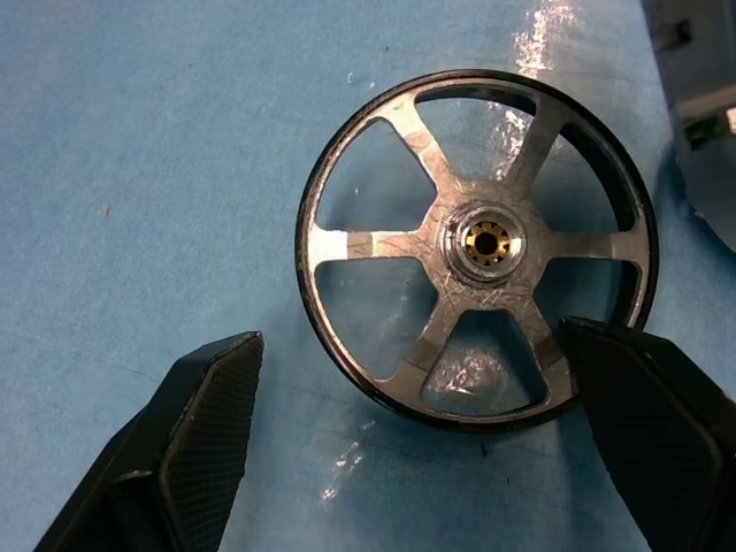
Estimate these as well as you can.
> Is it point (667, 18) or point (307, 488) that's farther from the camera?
Point (307, 488).
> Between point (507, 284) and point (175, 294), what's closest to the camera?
Point (507, 284).
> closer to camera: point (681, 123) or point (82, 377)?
Point (681, 123).
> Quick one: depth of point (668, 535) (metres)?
About 0.068m.
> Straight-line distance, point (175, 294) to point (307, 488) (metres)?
About 0.068m.
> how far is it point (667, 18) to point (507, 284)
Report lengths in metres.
About 0.056m.
